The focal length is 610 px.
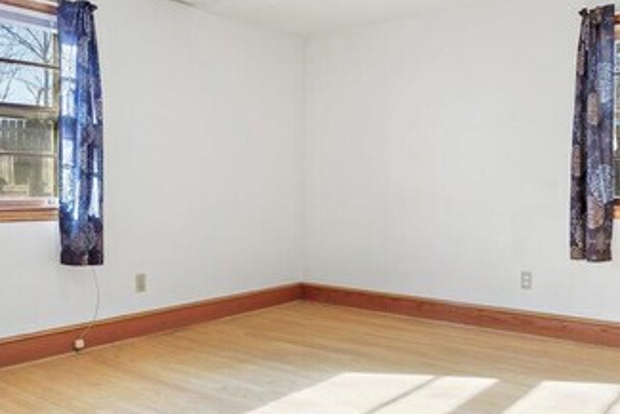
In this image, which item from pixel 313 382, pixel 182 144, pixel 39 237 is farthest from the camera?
pixel 182 144

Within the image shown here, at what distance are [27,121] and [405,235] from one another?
2819 millimetres

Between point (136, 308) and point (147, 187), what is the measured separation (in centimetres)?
85

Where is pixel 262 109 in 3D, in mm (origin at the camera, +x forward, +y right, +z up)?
(5362, -395, 851)

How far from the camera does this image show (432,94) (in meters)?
4.80

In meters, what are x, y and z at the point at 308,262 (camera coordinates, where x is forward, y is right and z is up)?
(5.73, 0.00, -0.51)

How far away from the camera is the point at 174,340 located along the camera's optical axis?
172 inches

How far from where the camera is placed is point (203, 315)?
4846 mm

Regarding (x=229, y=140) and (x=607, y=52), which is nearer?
(x=607, y=52)

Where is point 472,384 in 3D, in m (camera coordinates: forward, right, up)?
(3.22, 0.88, -0.95)

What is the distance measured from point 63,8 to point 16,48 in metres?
0.37

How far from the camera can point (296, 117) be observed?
568 cm

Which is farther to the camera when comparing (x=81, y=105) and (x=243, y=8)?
(x=243, y=8)

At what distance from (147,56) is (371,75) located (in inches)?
71.7

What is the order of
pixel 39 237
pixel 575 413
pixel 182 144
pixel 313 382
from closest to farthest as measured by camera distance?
pixel 575 413 → pixel 313 382 → pixel 39 237 → pixel 182 144

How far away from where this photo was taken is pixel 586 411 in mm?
2779

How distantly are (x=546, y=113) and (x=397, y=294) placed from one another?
1.90 m

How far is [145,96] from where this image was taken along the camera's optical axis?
4.50 m

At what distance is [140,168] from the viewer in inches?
177

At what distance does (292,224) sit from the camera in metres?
5.66

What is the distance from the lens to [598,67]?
3752 millimetres

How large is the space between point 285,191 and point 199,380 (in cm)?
242

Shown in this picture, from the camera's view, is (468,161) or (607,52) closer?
(607,52)
